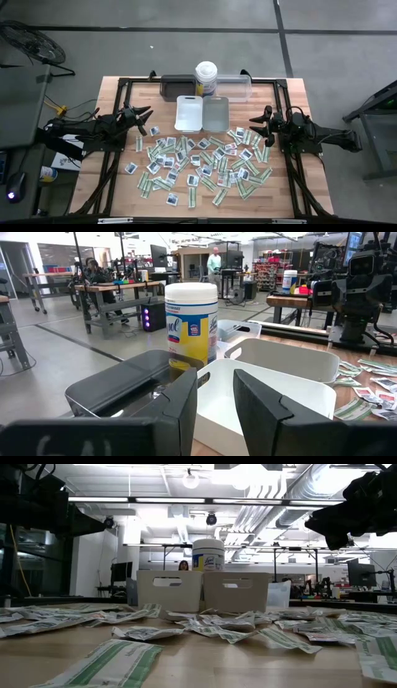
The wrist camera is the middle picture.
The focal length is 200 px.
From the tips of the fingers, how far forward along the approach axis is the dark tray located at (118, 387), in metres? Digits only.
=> 0.224
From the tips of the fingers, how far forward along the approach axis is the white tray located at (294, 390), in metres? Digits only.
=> 0.183
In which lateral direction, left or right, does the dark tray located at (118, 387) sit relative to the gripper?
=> left
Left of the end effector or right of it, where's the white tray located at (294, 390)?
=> right
